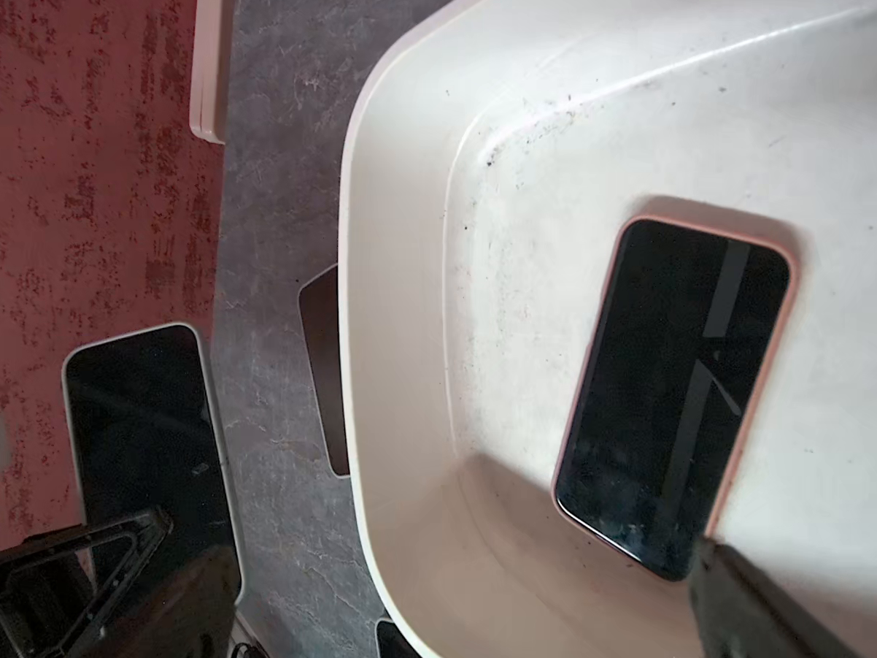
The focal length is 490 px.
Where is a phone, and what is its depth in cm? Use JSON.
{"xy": [696, 286], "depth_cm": 22.3}
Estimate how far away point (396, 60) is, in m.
0.235
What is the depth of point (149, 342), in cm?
29.4
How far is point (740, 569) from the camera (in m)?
0.088
